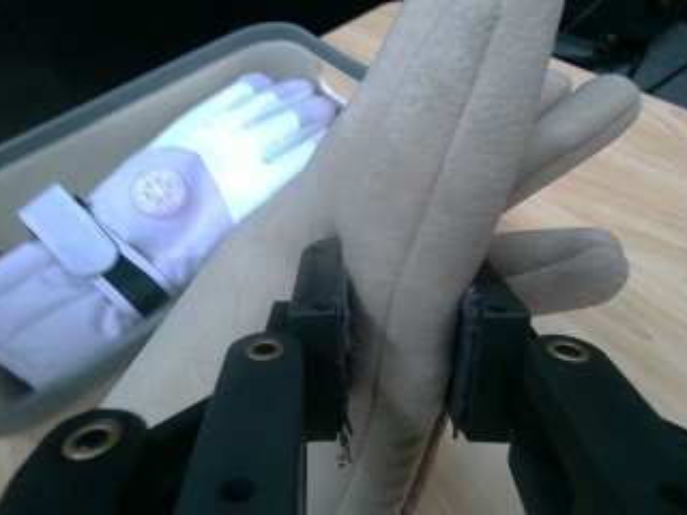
Could you estimate how far the beige glove @ (445, 162) is from the camera in m?
Around 0.082 meters.

Could you estimate how far the surface at (484, 481) is from the camera in m?
Around 0.214 meters.

Could you estimate how far the surface at (215, 140) is from the camera in m?
Around 0.274 meters.

Could you estimate how far the surface at (235, 116) is from the camera in m?
Around 0.286 meters.

Could you estimate how far the surface at (97, 159) is from the camera in m?
Around 0.318 meters.

Could you estimate how far the surface at (338, 370) is from the camera in m?
Around 0.078 meters.

distance camera the surface at (488, 89)
Answer in m.
About 0.079 meters.

Camera distance of the surface at (507, 142) in m?
It's roughly 0.080 meters from the lens.

